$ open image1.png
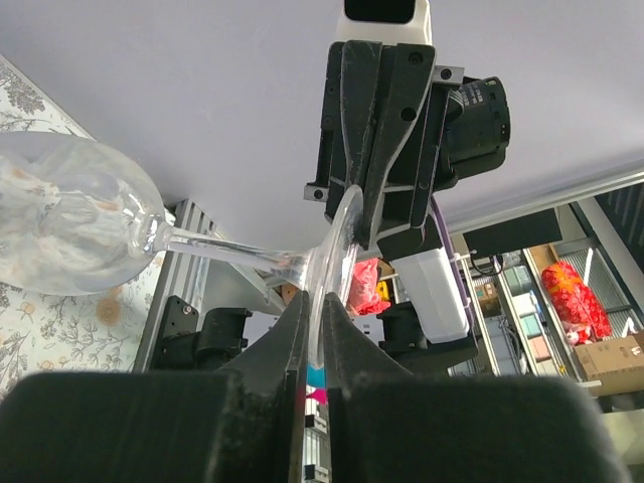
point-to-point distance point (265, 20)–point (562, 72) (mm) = 451
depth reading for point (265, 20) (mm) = 520
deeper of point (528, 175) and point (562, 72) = point (528, 175)
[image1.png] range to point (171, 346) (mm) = 580
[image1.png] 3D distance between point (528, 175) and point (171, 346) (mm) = 712
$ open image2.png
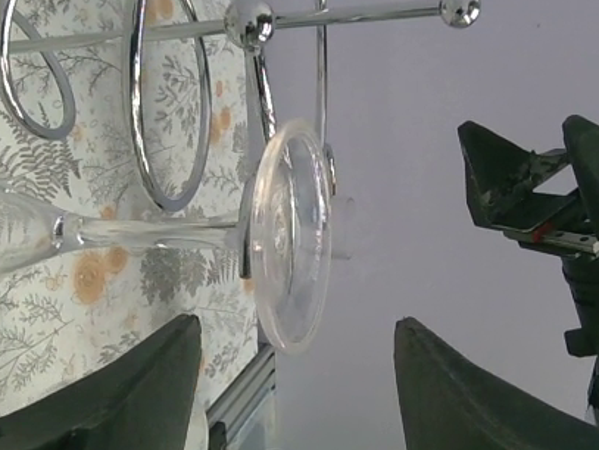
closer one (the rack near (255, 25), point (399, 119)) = rack near (255, 25)
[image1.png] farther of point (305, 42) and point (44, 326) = point (305, 42)
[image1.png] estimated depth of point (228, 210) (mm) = 807
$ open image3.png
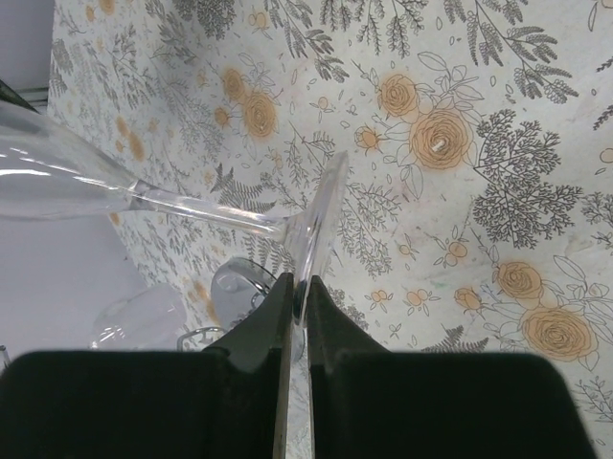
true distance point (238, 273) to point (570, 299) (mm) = 318
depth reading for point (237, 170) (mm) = 395
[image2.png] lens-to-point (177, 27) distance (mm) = 233
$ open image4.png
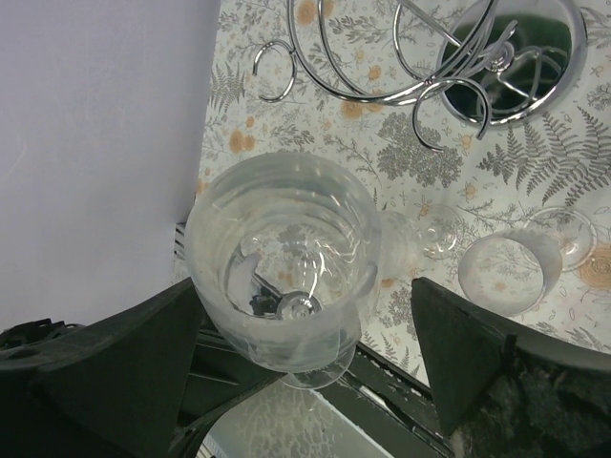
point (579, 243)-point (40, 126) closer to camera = point (579, 243)
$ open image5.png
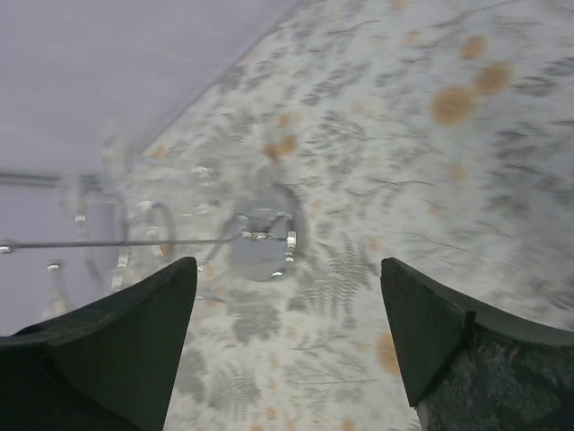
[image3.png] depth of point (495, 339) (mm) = 269
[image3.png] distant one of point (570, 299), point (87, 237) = point (87, 237)
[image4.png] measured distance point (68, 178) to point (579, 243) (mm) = 825
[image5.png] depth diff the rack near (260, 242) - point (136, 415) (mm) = 416
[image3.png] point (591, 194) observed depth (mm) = 202
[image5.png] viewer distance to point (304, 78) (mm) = 478
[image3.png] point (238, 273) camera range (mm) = 432
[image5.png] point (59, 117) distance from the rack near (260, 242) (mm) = 483
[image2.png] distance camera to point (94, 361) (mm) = 499
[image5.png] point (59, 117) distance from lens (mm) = 662
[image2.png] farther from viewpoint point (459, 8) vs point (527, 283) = point (527, 283)
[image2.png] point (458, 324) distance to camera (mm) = 845
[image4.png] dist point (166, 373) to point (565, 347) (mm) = 102
